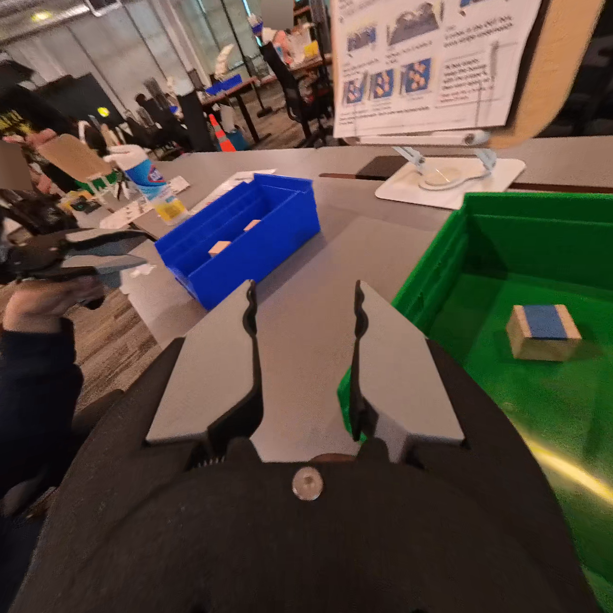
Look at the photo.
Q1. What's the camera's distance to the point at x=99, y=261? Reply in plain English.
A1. The point at x=99, y=261 sits 0.370 m from the camera.

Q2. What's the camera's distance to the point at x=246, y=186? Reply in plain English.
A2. The point at x=246, y=186 sits 0.601 m from the camera.

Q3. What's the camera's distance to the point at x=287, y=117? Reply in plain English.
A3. The point at x=287, y=117 sits 4.695 m from the camera.

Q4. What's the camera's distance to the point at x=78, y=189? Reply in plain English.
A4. The point at x=78, y=189 sits 2.195 m from the camera.

